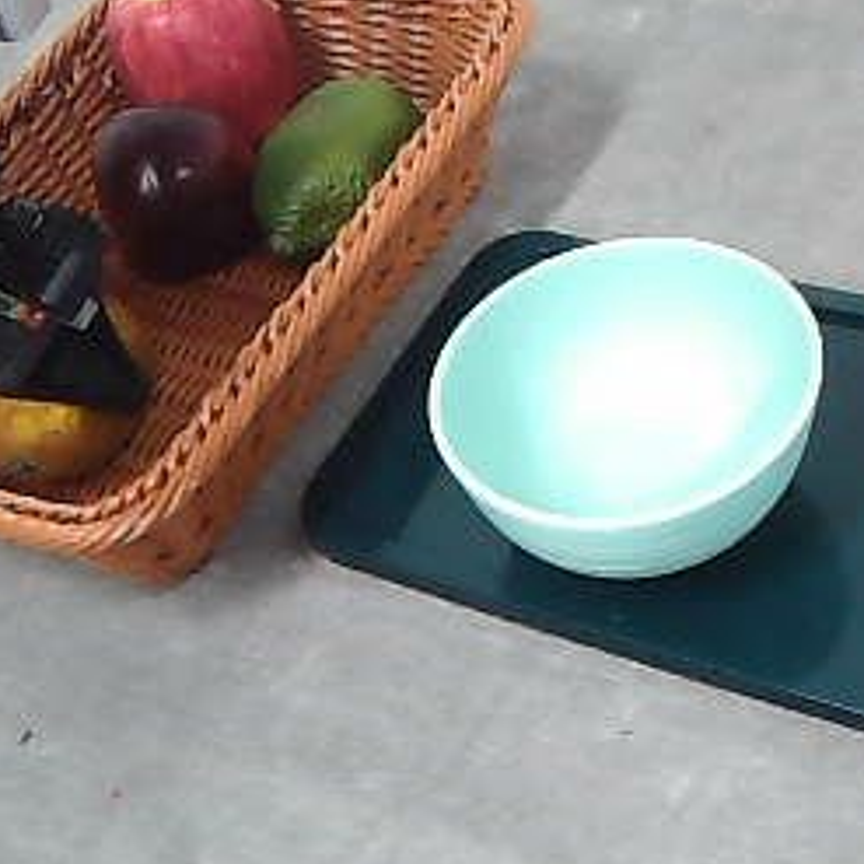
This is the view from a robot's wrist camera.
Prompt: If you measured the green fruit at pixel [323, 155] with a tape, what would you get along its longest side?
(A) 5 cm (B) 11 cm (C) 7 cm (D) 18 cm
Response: (C)

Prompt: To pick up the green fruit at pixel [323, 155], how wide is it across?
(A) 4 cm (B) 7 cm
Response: (A)

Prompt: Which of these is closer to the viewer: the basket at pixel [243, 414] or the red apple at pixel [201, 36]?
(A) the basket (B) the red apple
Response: (A)

